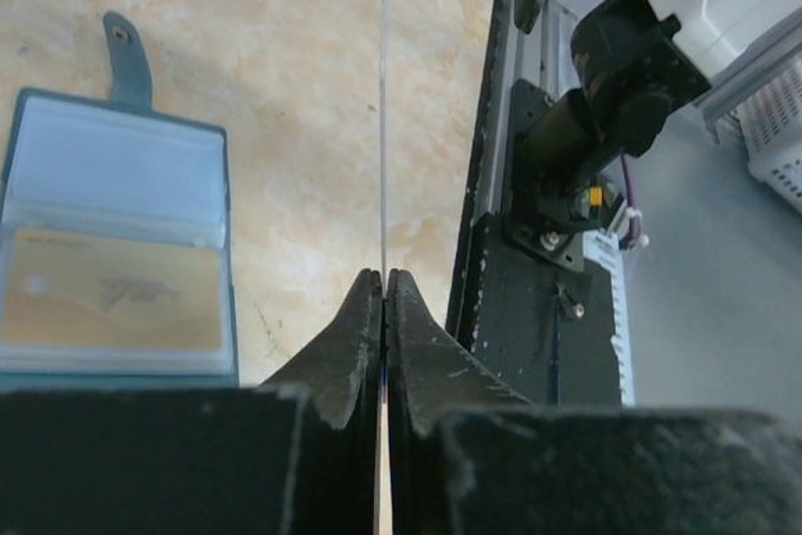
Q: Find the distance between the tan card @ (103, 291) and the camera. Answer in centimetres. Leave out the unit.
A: 25.3
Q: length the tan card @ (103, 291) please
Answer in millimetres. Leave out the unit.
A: 86
